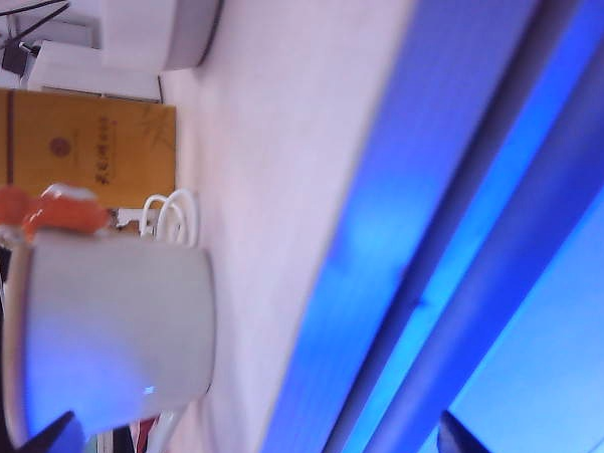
Q: Left or right of the gripper: the mug at 108,336?
A: left
Q: What's the approach distance from the fingertips to the mug at 108,336 (centimeters)? Leave out the unit.
A: 7.4
Q: Do I correct left or right to get aligned with the yellow box at 110,146?
A: left
Q: how far do the fingers have to go forward to get to the yellow box at 110,146
In centimeters, please. Leave out the unit.
A: 27.3
